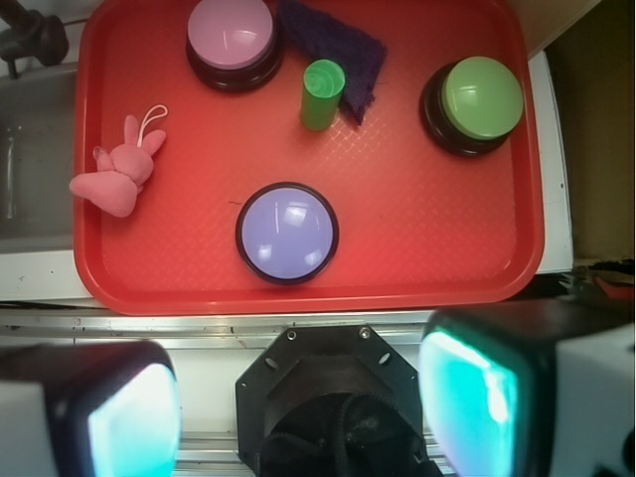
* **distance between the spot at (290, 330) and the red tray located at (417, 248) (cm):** 13.4
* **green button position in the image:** (478, 100)
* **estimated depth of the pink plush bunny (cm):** 26.3
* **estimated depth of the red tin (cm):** not visible
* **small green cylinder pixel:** (322, 94)
